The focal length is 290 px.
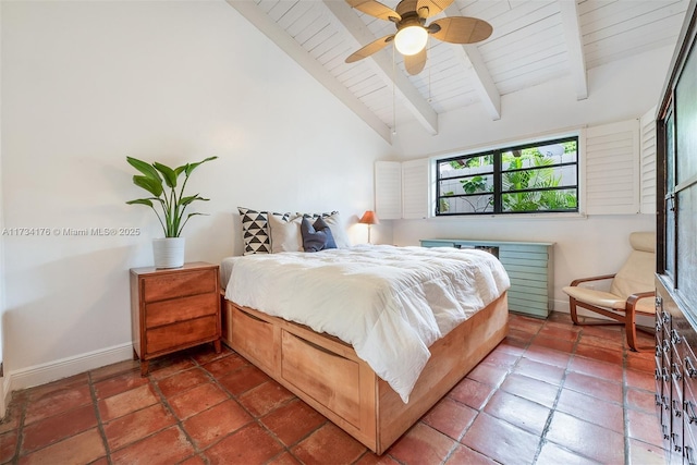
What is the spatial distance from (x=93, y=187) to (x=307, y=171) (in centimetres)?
206

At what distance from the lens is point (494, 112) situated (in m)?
3.65

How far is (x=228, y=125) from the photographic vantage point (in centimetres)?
289

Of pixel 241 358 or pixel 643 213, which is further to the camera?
pixel 643 213

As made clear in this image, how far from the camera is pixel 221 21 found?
285 centimetres

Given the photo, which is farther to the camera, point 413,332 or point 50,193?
point 50,193

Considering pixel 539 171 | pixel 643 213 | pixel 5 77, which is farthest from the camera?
pixel 539 171

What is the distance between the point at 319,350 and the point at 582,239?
323 cm

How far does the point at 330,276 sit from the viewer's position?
1.66m

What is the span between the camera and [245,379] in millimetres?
2010

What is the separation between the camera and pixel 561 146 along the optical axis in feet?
11.3

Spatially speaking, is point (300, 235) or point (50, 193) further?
point (300, 235)

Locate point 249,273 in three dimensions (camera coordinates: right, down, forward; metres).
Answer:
(-0.74, 0.31, 2.19)

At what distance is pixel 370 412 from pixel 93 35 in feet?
10.3

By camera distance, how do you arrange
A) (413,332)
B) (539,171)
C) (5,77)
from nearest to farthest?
(413,332) → (5,77) → (539,171)

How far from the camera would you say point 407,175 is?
4.60 metres

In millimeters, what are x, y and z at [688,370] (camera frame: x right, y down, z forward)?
(1020, 414, 872)

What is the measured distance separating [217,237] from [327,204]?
1492 mm

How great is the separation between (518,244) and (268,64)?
3.44 m

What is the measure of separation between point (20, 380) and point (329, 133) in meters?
3.57

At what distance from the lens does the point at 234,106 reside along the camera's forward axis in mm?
2947

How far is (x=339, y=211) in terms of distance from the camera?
13.2ft

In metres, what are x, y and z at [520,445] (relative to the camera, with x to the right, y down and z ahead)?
(0.81, 1.01, 1.38)
